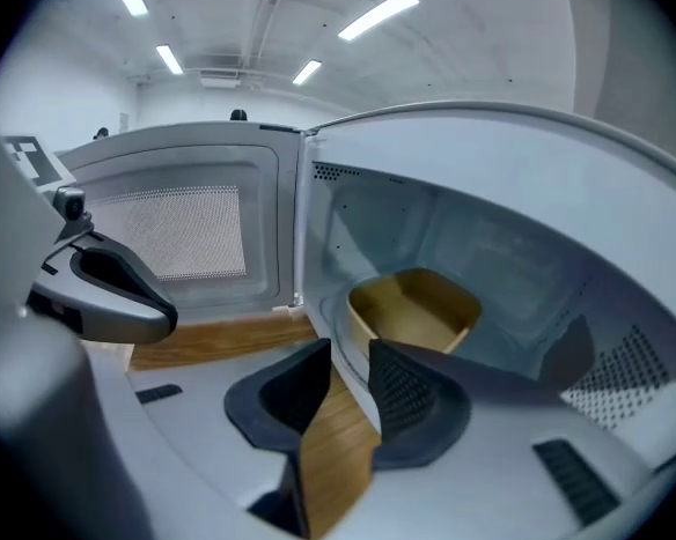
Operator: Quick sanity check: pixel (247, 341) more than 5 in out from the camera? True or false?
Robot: True.
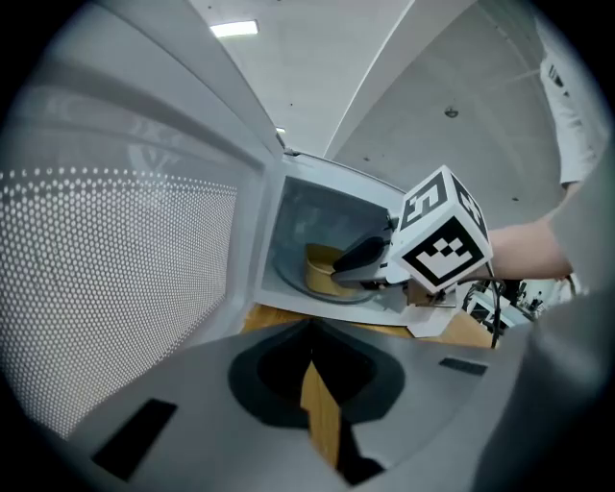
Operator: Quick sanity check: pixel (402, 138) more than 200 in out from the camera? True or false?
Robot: False.
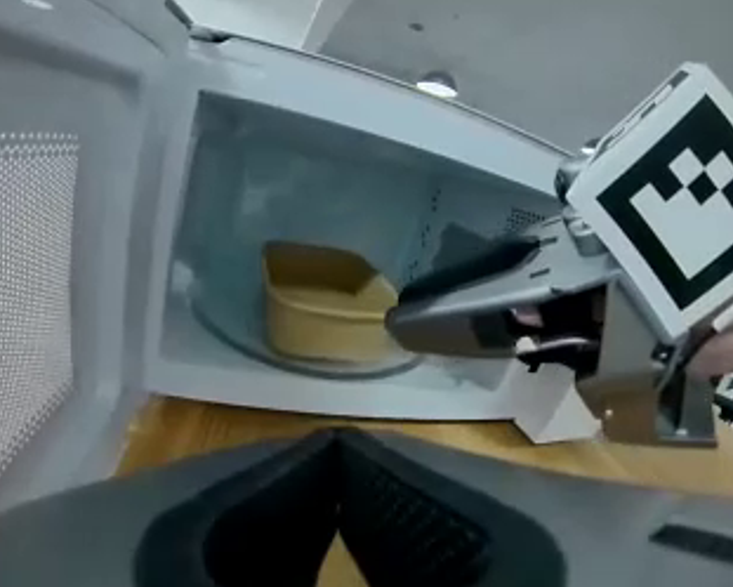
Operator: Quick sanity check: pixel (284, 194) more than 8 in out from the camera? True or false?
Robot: True.
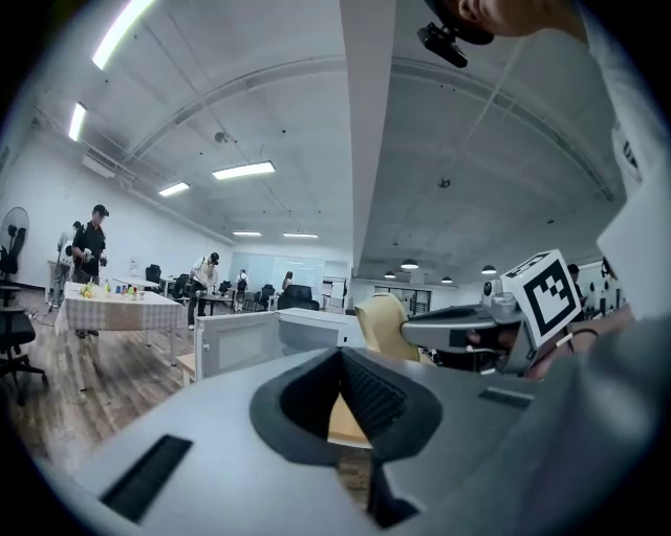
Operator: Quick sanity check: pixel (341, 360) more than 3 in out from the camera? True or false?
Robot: True.
